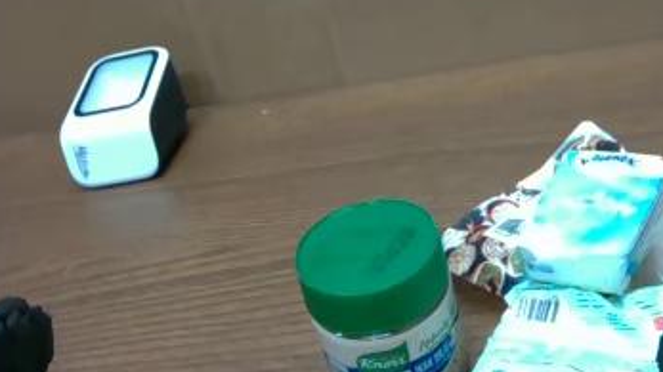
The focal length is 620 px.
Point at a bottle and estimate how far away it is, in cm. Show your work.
Location: (369, 258)
Endpoints: (318, 331), (453, 296)
Apparent size = sqrt((453 - 318)^2 + (331 - 296)^2) = 139 px
Physical size ≈ 5.9 cm
Distance from the camera = focal length * physical size / apparent size = 620 * 5.9 / 139 = 26.3 cm
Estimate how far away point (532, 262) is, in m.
0.281
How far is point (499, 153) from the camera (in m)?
0.470
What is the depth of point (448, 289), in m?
0.268
